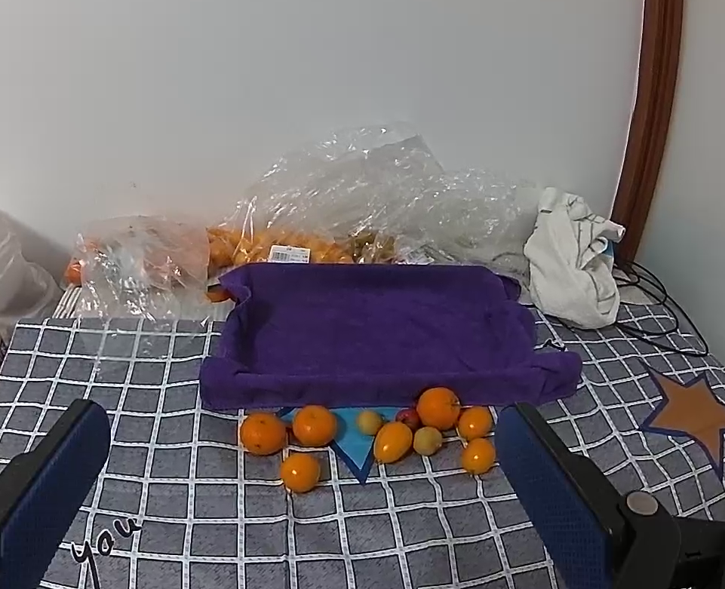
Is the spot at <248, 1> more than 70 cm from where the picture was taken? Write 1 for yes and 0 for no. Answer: 0
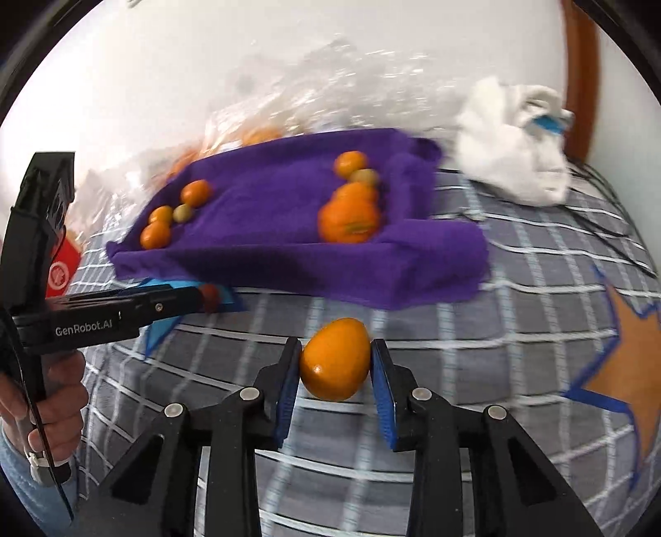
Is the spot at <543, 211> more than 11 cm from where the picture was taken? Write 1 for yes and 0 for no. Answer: 1
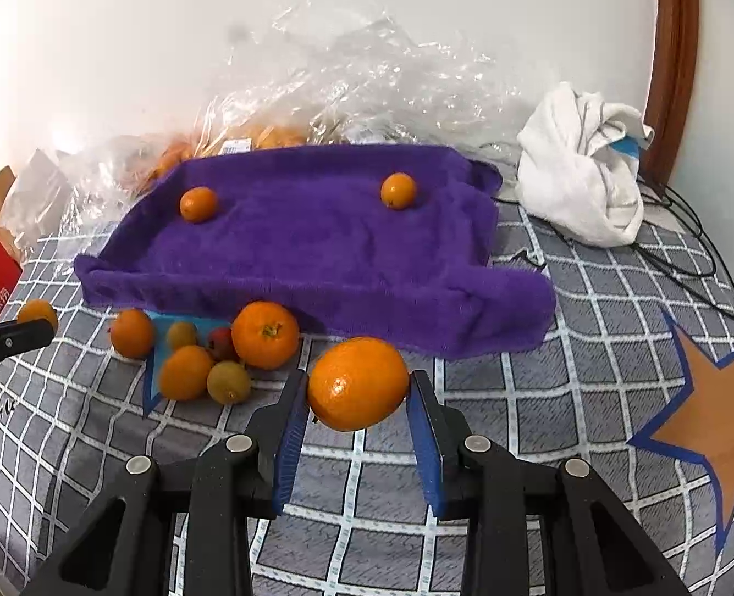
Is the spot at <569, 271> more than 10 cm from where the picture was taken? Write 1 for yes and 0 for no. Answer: 1
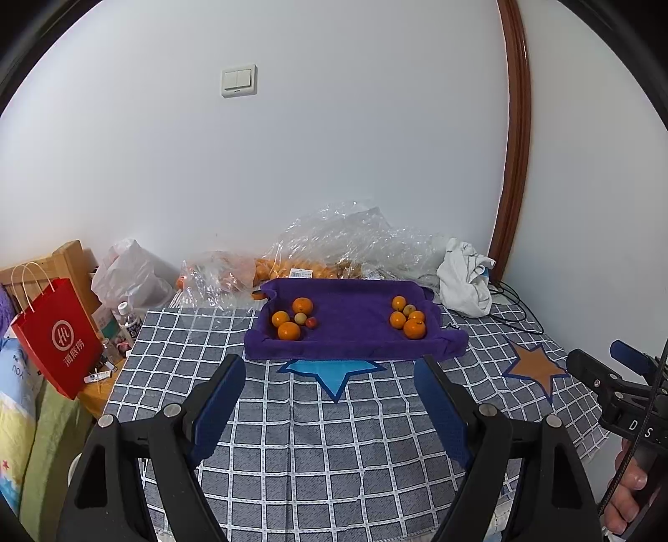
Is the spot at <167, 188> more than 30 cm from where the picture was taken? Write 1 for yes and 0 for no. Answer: 1
